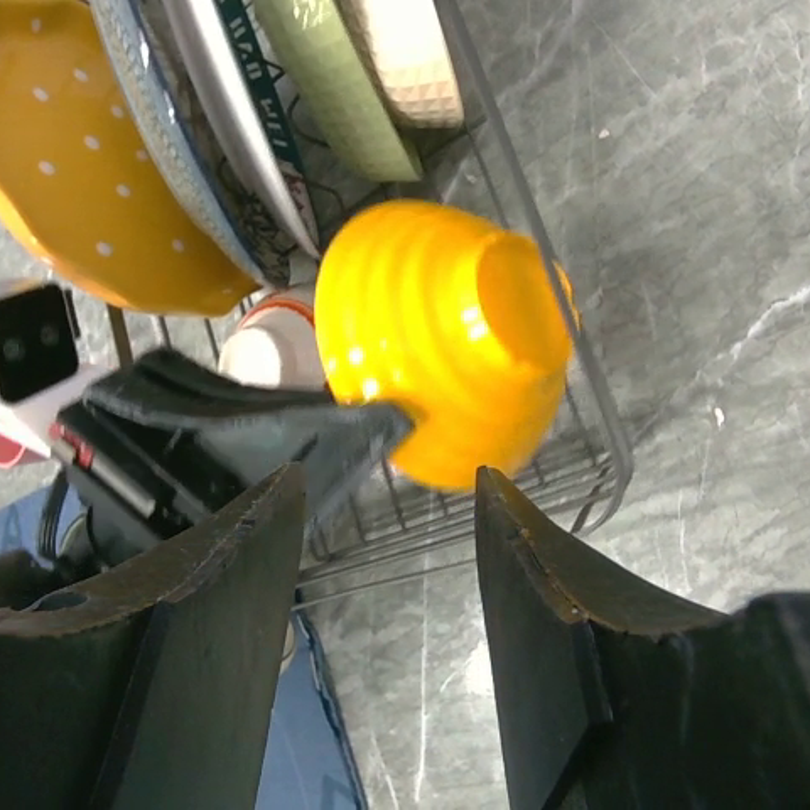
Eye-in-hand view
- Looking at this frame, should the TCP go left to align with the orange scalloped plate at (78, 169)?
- yes
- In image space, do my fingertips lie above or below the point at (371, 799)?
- above
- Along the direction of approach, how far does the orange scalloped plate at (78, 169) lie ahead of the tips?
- 23.6 centimetres
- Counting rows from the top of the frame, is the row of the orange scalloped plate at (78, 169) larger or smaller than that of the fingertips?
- smaller
